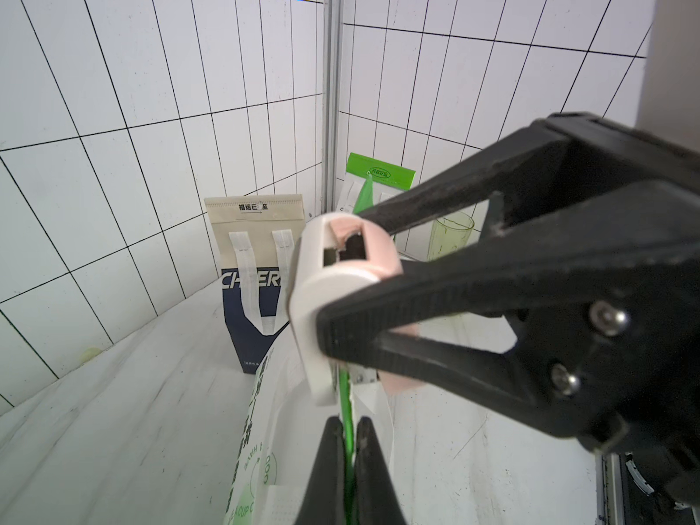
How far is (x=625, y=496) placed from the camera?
0.374 metres

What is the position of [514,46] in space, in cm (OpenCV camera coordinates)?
(28.1, -34.7, 51.1)

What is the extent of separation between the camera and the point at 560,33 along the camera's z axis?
18.69 inches

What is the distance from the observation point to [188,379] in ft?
1.450

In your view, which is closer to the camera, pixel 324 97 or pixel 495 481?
pixel 495 481

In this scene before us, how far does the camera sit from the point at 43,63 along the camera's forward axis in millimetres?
327

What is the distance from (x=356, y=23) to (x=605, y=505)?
86.6cm

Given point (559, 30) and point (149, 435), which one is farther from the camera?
point (559, 30)

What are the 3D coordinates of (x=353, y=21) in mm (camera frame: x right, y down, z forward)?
(8, -484, 636)

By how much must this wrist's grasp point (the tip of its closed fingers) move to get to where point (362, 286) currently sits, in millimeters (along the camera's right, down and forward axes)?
(5, -45, -19)

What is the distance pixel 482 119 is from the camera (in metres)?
0.584

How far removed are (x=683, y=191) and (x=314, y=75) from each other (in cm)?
74.0

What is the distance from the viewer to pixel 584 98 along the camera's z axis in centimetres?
49.3

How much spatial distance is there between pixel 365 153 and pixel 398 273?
739mm

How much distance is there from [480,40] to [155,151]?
58.0 cm

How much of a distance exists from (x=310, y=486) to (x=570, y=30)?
0.659 metres

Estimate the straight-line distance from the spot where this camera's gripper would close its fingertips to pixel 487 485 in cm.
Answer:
39.6

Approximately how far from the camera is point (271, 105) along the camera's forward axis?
1.988 feet

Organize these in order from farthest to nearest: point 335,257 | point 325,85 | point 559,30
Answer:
point 325,85, point 559,30, point 335,257

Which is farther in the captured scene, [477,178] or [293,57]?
[293,57]

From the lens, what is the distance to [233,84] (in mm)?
521

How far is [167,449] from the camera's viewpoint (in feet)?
1.213

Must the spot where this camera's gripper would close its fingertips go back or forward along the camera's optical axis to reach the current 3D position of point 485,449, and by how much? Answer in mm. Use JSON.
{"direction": "forward", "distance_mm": 316}

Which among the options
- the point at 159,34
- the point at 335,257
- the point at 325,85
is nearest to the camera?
the point at 335,257

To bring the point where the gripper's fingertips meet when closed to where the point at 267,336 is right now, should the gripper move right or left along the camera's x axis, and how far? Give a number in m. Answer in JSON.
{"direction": "left", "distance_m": 0.113}

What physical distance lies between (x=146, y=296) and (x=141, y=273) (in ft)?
0.151

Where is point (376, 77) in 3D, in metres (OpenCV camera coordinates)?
(0.061, -0.385, 0.660)
